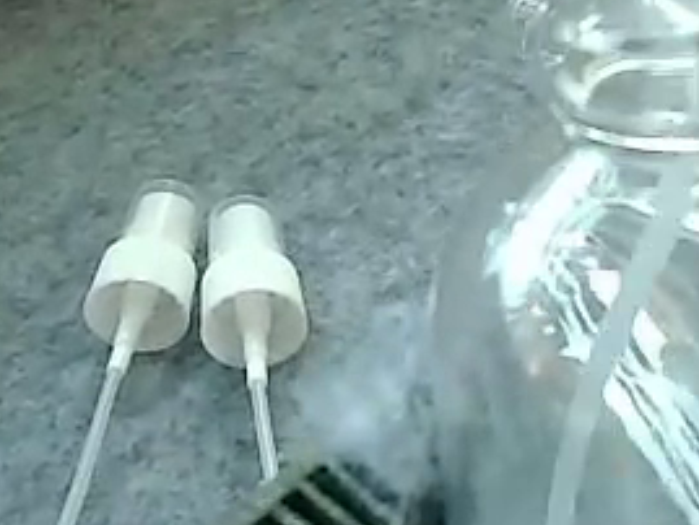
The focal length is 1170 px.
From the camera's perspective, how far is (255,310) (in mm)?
258

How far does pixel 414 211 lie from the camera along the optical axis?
0.962 feet

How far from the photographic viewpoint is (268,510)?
0.109 meters

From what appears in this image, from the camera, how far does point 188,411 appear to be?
0.265 meters

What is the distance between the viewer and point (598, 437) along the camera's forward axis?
10.5cm

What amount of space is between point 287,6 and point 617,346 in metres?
0.289

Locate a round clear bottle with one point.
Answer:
(671,437)

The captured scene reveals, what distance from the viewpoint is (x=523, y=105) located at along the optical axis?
1.027 feet

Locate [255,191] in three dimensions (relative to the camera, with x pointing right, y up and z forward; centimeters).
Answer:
(-2.4, 1.9, 31.4)

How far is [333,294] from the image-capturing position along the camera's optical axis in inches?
11.03

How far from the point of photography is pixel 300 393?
261mm

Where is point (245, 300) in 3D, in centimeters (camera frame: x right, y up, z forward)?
(-2.2, -0.8, 25.7)
